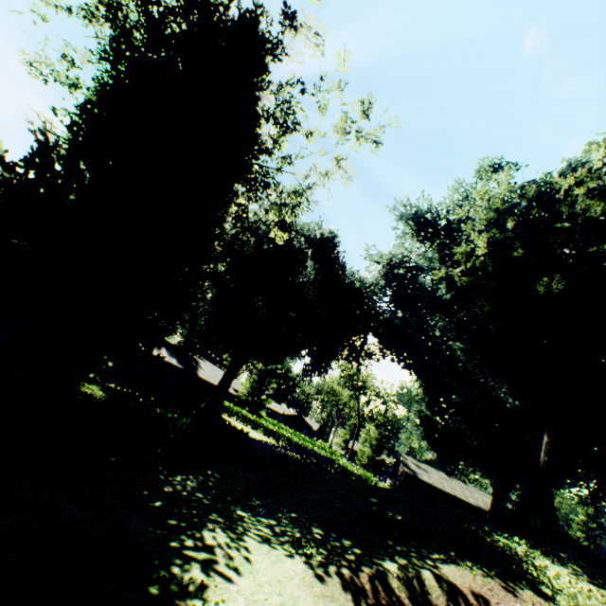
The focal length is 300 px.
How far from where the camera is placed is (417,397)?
134 ft

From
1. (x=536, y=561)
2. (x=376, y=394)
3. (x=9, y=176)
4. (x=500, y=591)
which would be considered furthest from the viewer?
(x=376, y=394)

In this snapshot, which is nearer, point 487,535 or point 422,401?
point 487,535

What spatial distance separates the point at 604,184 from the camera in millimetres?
16156

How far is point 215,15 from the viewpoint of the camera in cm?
1010

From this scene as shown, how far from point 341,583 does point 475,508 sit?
45.1 metres

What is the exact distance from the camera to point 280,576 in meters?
6.57

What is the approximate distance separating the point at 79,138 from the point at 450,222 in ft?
88.6

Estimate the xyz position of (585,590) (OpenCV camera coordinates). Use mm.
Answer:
(9955, 10122, 10672)

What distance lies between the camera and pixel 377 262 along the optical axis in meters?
32.2

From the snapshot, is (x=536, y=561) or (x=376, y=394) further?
(x=376, y=394)

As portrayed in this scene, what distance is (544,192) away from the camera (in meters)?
24.7

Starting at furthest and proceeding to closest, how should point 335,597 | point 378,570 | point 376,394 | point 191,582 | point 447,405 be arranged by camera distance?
point 376,394
point 447,405
point 378,570
point 335,597
point 191,582

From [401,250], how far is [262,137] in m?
16.7

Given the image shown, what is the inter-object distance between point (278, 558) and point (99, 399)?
701 cm

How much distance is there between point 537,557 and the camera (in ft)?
40.8

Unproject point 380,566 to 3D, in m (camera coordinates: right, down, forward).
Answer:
(2.21, 7.56, 8.69)

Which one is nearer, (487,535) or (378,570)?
(378,570)

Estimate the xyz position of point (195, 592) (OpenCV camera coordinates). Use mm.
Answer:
(-1839, 4949, 5184)

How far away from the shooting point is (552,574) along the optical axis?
445 inches

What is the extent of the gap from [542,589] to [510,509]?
876 cm

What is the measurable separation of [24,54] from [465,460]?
49333 mm

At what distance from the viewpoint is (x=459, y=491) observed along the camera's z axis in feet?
138
